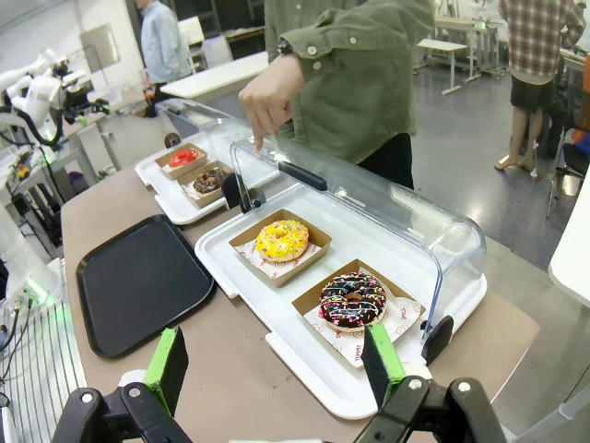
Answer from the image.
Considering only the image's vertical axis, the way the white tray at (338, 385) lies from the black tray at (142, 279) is down.
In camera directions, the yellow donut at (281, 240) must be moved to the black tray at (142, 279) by 27.8 centimetres left, 8.0 centimetres down and 4.3 centimetres forward.
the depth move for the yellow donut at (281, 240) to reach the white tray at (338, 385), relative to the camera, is closer
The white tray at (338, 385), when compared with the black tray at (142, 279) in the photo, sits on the right.
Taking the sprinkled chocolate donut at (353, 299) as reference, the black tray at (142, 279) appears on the left side in the photo.
